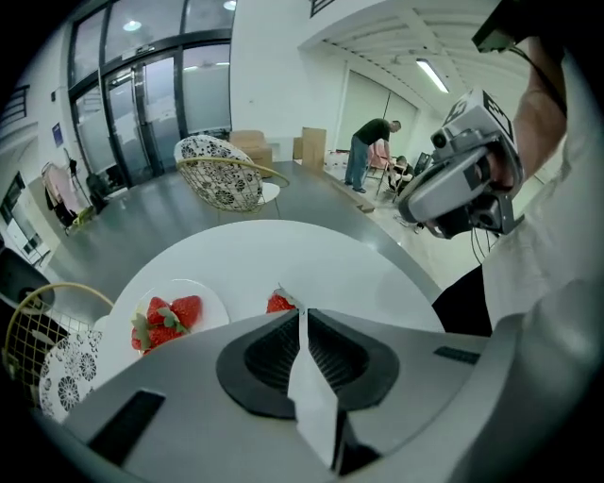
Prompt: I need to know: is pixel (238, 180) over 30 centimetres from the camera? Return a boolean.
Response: True

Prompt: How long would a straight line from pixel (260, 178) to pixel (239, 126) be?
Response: Around 262.8 centimetres

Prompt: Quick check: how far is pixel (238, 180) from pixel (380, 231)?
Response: Around 148.1 centimetres

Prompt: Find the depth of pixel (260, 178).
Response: Around 48.7 centimetres

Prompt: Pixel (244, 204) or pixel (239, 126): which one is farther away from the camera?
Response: Pixel (239, 126)

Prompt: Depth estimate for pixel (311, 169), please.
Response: Around 274.7 centimetres

